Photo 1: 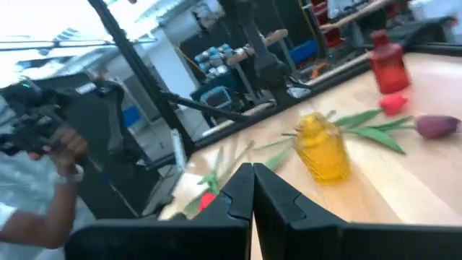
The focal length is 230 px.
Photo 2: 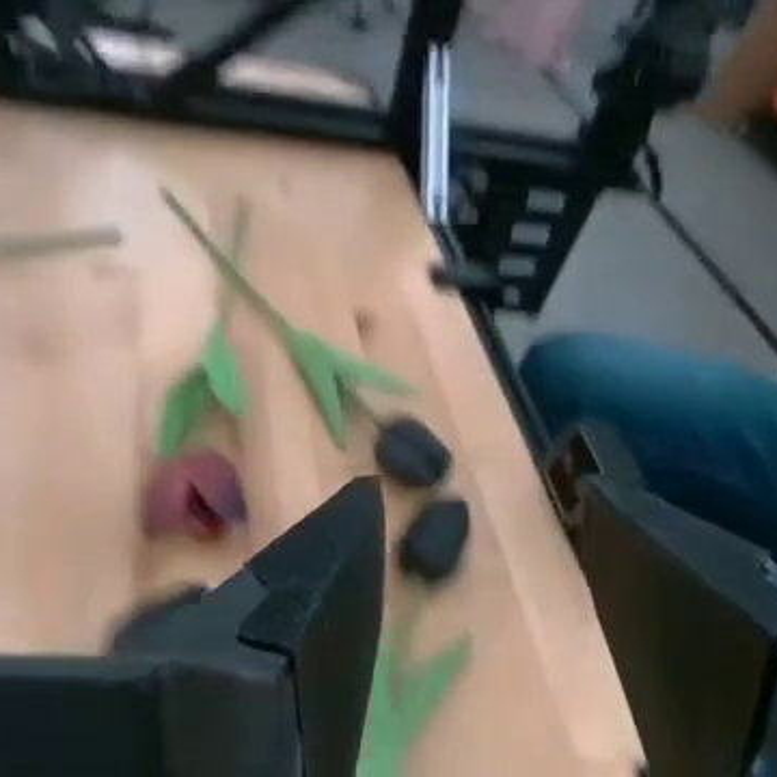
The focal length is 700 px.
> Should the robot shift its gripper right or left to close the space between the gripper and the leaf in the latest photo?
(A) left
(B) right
A
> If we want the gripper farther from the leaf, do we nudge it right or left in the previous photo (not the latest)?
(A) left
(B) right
A
